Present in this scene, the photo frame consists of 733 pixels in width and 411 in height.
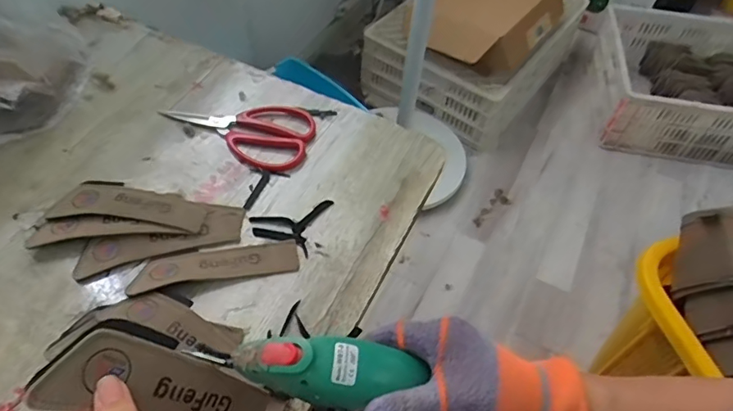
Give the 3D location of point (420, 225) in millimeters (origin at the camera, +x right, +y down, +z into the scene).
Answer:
(127, 48, 1186)

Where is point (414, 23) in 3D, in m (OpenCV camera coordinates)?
(0.099, -0.376, 1.030)

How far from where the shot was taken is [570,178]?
4.216 ft

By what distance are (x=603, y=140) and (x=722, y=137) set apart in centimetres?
28.9

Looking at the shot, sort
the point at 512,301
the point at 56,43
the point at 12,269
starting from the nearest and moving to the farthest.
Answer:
the point at 12,269
the point at 56,43
the point at 512,301

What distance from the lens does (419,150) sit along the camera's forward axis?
0.60 metres

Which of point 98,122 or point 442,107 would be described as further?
point 442,107

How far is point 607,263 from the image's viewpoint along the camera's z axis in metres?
1.16

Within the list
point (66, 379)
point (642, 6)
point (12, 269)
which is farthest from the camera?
point (642, 6)

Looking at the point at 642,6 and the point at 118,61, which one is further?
the point at 642,6

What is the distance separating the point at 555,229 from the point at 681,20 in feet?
2.48

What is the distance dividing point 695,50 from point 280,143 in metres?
1.42

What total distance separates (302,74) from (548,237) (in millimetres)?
699

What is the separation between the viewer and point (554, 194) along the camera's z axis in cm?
125.8

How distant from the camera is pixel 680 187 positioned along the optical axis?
129.1cm

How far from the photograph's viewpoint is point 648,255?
0.70 metres

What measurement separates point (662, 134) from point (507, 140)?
1.354 ft

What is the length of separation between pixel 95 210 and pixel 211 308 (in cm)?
16.2

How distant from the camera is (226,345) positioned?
44.1cm

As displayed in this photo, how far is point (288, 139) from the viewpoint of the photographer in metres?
0.60

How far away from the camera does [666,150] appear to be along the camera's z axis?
134.9 centimetres

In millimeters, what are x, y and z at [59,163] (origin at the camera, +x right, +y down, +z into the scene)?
(-349, -48, 568)
